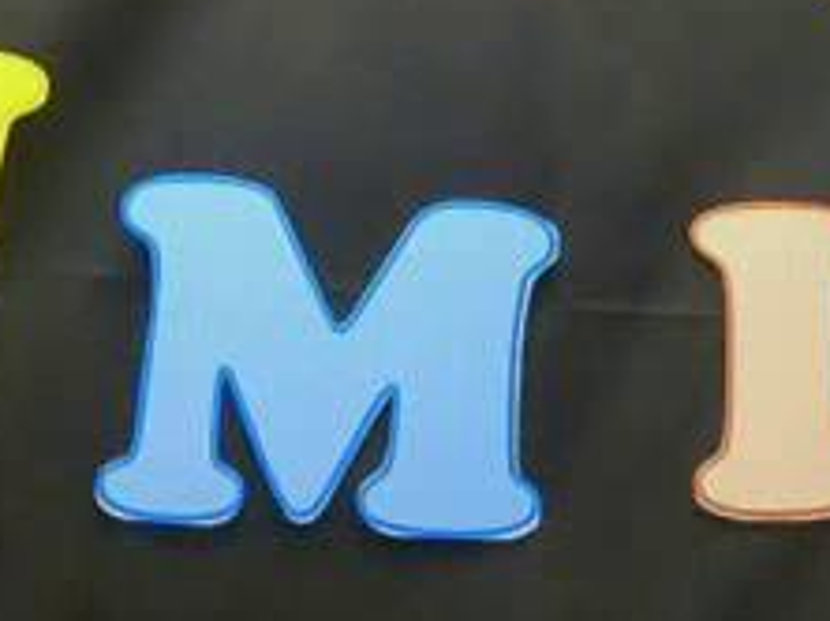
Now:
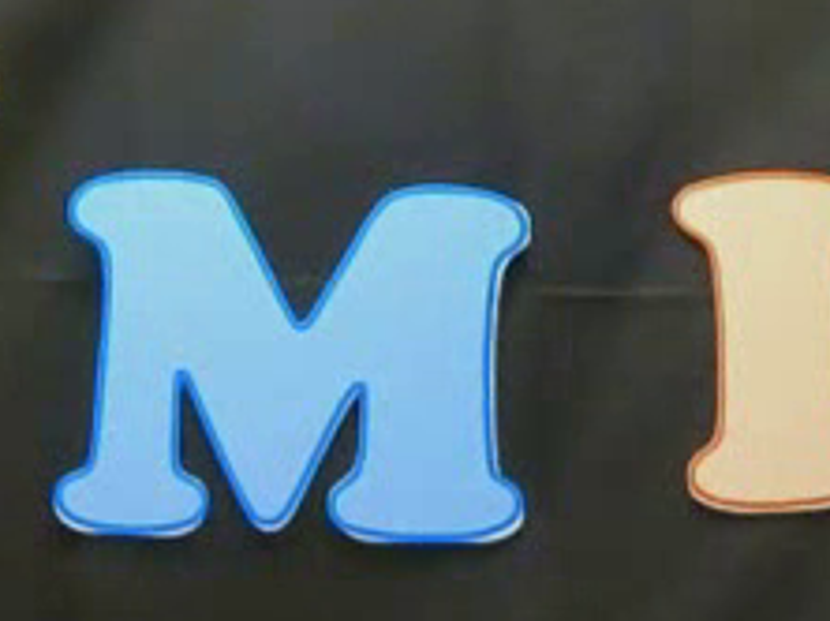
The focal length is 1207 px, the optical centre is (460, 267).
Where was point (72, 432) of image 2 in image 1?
[116, 422]
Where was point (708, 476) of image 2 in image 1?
[714, 485]
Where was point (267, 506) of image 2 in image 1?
[299, 499]
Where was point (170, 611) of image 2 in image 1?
[203, 598]
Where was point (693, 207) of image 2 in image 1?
[710, 232]
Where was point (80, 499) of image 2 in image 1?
[121, 487]
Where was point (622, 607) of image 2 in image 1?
[629, 607]
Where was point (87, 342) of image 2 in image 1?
[134, 336]
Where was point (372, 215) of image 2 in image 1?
[410, 226]
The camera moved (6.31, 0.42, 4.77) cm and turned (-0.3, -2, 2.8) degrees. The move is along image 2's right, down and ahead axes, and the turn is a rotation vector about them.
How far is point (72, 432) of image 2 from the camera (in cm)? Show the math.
Match in image 1: (116, 422)
Lens distortion: too large to triangulate
Depth by eye ≈ 87.5 cm
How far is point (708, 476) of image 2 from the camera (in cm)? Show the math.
Match in image 1: (714, 485)
Lens distortion: too large to triangulate
Depth by eye ≈ 92.8 cm
